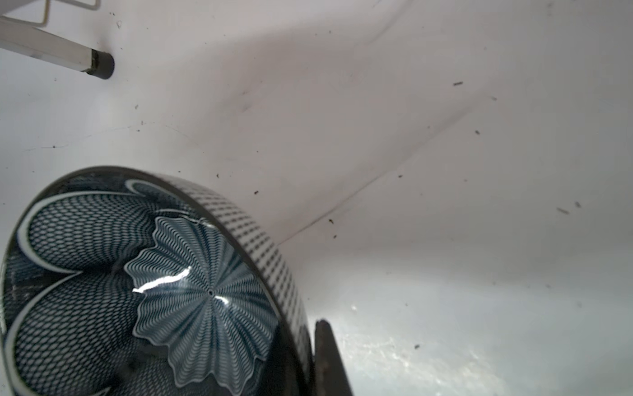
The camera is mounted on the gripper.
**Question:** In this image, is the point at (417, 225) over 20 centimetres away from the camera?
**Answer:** no

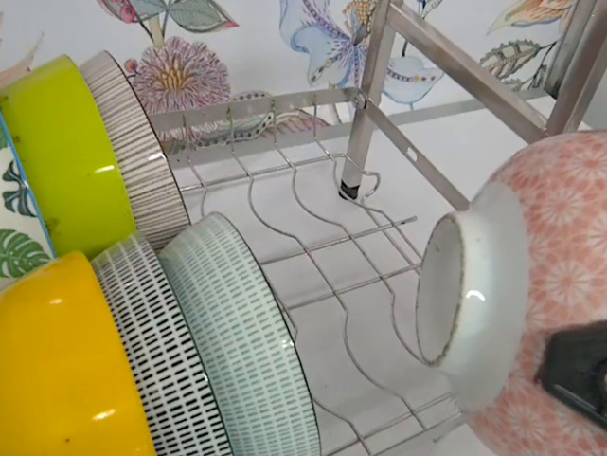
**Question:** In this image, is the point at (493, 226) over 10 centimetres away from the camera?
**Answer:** yes

